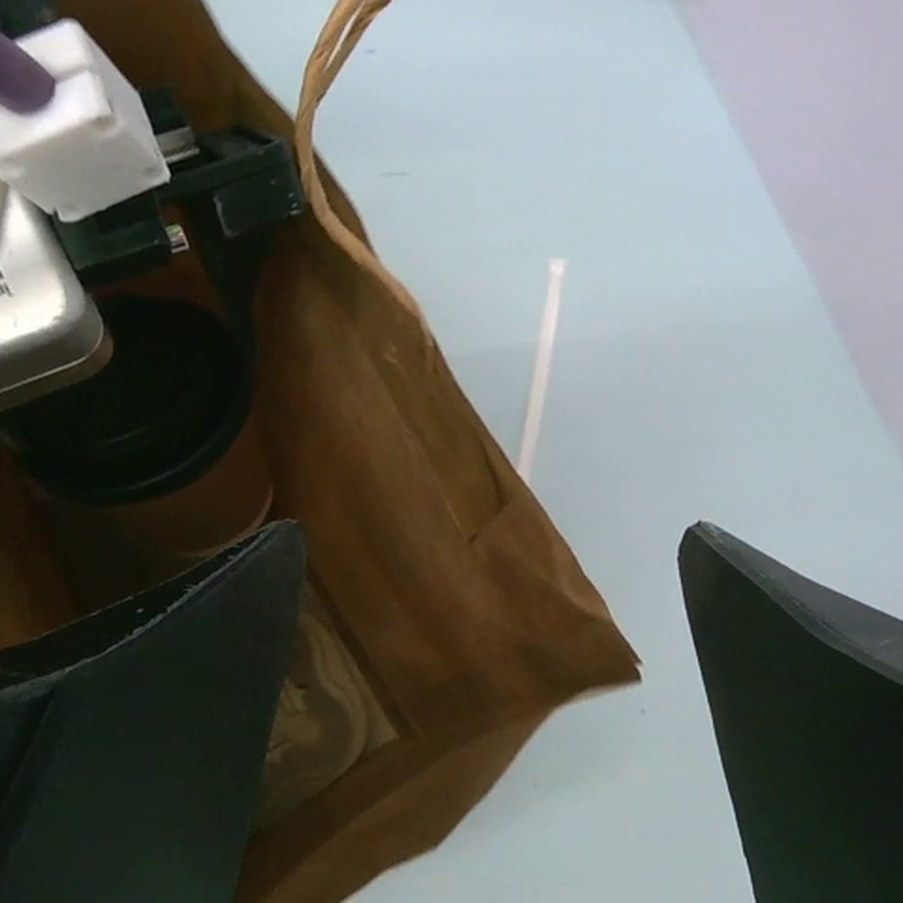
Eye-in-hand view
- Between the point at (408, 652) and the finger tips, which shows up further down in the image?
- the point at (408, 652)
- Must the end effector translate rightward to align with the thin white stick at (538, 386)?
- yes
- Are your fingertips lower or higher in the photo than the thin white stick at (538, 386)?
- lower
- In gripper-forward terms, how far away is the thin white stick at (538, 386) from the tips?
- about 0.320 m
